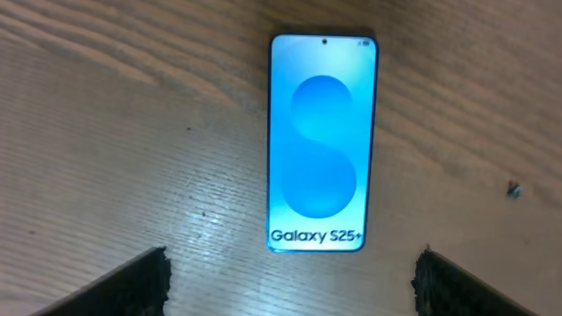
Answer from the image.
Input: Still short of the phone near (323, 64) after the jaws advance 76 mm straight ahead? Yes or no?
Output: Yes.
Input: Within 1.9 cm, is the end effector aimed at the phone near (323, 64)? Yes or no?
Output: No.
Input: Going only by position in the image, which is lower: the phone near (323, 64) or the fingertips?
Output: The fingertips.
